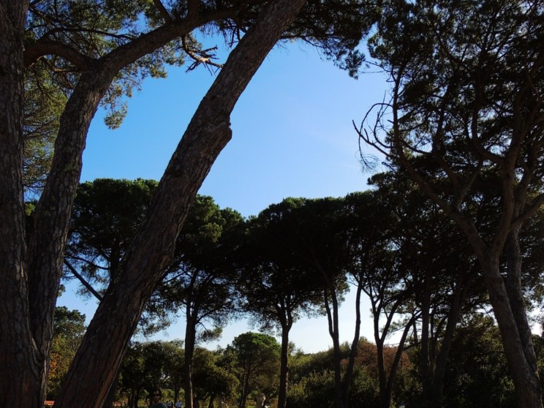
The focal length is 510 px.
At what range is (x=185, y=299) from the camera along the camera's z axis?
72.3 ft

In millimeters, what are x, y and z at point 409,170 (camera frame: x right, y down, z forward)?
(2958, -723, 10819)

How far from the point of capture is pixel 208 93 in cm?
524

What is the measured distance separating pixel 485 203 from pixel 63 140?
12.8 metres

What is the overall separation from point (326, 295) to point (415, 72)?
10.5 meters

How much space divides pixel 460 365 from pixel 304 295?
6.76m

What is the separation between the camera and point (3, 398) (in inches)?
175

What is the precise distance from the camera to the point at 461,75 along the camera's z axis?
11.1 metres

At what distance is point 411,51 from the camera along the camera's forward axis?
10817mm

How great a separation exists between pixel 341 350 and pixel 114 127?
26.2 m

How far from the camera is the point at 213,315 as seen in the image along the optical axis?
22692 millimetres

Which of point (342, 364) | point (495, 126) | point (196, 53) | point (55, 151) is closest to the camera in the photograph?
point (55, 151)

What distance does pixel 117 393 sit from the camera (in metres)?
27.0

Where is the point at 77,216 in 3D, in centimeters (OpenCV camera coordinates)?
(-702, 46, 1879)

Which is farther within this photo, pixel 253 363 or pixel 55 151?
pixel 253 363

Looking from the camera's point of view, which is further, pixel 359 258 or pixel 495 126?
pixel 359 258

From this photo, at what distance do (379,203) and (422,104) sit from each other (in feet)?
20.6

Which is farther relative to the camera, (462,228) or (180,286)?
(180,286)

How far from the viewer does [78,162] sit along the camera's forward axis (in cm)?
566

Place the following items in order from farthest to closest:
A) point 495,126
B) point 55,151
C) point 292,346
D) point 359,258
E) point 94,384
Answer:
point 292,346
point 359,258
point 495,126
point 55,151
point 94,384

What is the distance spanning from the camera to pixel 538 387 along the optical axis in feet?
30.1

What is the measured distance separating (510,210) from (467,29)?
3.83 m

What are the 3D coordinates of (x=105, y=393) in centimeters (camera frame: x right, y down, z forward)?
(-142, 162, 437)
